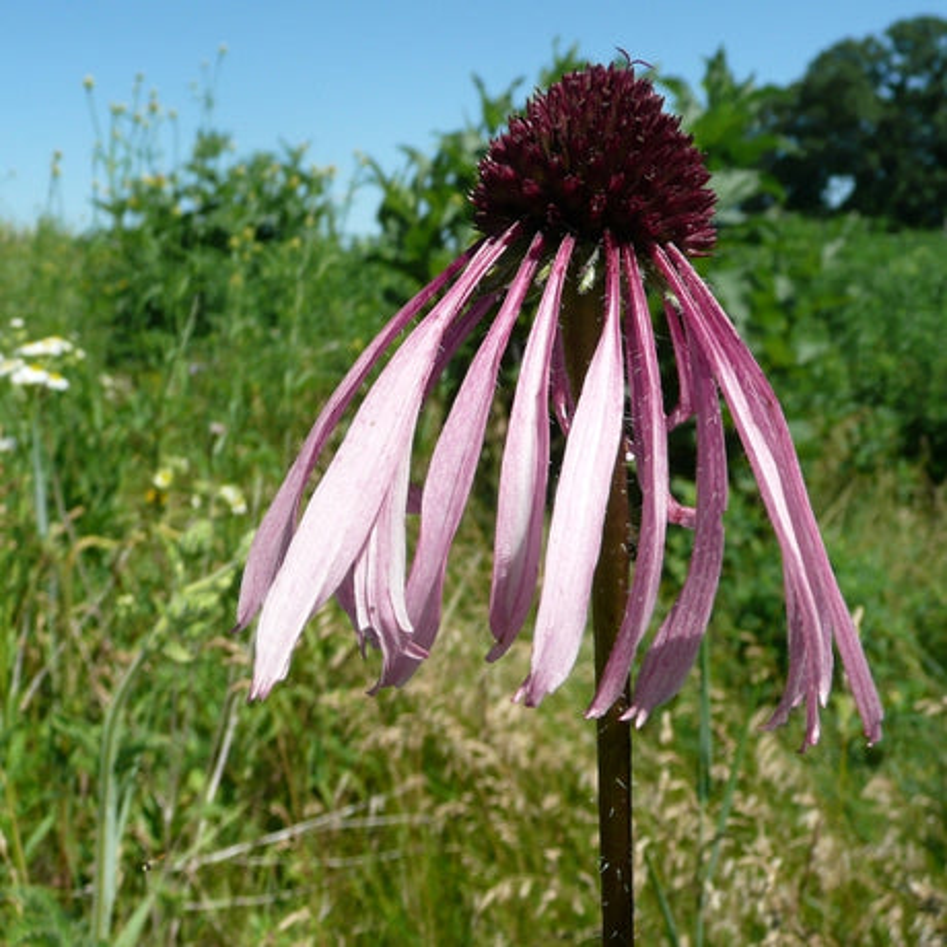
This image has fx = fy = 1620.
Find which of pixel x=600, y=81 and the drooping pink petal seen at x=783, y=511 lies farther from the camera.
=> Pixel x=600, y=81
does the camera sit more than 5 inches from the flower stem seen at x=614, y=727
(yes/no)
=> Yes
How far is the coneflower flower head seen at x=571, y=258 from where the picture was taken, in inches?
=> Roughly 7.6 inches
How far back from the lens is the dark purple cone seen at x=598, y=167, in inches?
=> Roughly 7.9 inches
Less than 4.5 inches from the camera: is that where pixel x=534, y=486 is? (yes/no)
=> No
